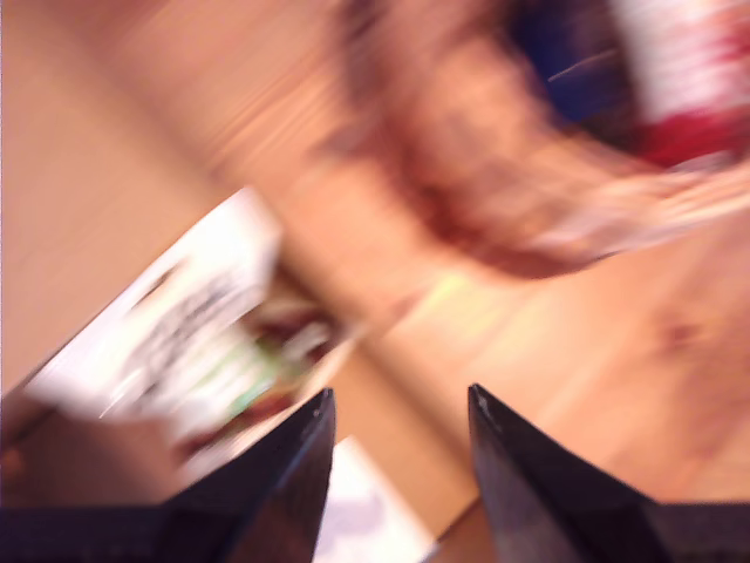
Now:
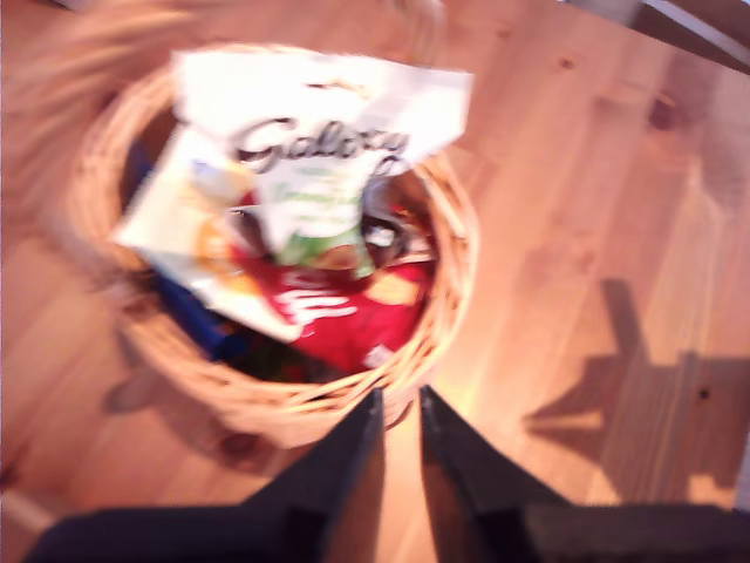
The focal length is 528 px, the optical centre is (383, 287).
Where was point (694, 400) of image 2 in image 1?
out of view
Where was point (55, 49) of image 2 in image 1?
out of view
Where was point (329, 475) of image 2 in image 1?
on the gripper
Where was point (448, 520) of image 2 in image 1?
on the gripper
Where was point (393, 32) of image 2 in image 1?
out of view
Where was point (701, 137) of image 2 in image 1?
out of view
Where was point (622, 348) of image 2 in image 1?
out of view
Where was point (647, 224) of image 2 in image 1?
out of view
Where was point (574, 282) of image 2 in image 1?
out of view
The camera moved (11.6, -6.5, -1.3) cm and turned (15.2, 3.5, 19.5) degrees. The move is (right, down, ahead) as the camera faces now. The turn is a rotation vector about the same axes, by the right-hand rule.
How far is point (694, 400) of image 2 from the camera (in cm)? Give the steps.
Same point in image 1: out of view, so can't triangulate
Estimated depth: about 35.9 cm
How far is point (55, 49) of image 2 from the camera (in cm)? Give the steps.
Same point in image 1: out of view, so can't triangulate
Estimated depth: about 44.0 cm
